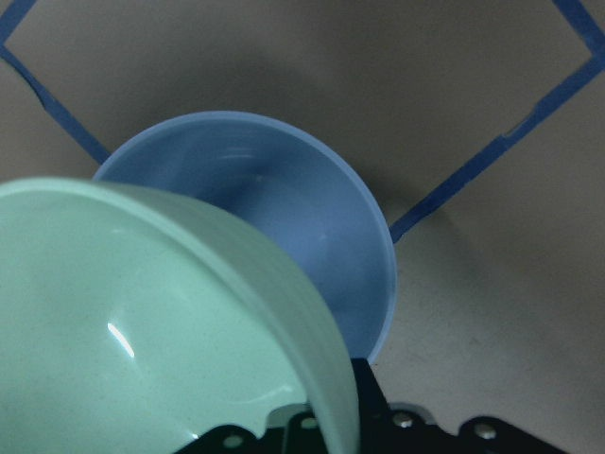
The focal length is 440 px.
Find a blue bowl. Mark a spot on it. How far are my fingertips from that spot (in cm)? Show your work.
Where the fingertips would meet: pixel (338, 385), depth ≈ 16.0 cm
Blue bowl: pixel (249, 165), depth ≈ 23.4 cm
Ahead = object depth - fingertip depth = 23.4 - 16.0 = 7.4 cm
Right of the fingertips ≈ -4.3 cm
Down from the fingertips ≈ -9.1 cm
Total distance = sqrt(ahead^2 + right^2 + down^2) = sqrt(7.4^2 + (-4.3)^2 + (-9.1)^2) = 12.5 cm
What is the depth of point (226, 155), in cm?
22.4
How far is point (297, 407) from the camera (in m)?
0.12
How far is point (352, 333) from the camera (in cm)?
21.8
